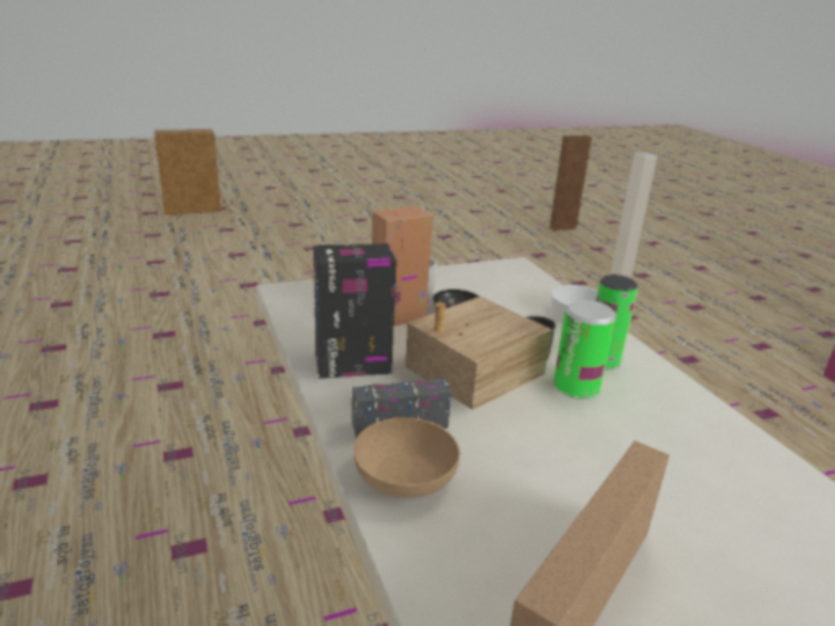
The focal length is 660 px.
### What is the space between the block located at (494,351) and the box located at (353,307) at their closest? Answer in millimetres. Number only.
22

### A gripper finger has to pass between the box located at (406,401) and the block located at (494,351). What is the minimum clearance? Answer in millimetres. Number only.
38

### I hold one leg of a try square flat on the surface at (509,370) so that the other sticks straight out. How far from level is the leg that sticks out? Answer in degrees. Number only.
0

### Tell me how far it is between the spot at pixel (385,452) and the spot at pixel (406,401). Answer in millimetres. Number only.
65

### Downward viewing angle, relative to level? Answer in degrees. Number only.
26

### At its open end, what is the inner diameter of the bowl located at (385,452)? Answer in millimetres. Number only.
114

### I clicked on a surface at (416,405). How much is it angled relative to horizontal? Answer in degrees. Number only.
89

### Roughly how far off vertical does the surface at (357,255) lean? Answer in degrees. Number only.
88

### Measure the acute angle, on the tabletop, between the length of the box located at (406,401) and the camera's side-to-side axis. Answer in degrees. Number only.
14

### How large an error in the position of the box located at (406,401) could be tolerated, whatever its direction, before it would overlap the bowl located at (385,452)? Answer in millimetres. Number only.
17

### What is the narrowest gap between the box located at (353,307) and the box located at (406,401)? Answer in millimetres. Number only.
104

